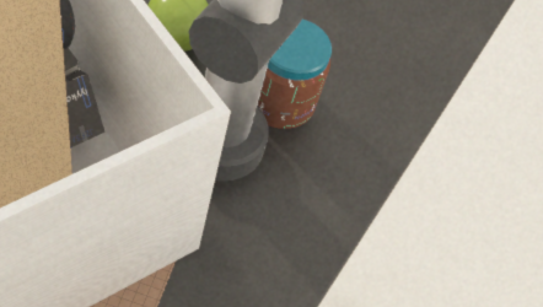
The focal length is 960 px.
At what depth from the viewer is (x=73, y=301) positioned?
824mm

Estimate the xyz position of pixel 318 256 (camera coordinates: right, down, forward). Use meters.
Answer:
(0.045, 0.099, 0.929)

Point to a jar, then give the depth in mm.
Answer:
(295, 77), 935 mm

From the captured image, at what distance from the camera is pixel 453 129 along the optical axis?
2.123 meters

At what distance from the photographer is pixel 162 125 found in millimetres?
830

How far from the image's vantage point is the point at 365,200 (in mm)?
974

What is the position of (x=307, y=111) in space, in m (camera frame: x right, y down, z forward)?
(0.037, -0.043, 0.989)

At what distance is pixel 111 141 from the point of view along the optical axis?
0.955 metres

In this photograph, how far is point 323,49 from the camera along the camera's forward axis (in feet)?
3.113

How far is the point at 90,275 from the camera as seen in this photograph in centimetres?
80.5

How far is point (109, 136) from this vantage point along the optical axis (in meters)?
0.958
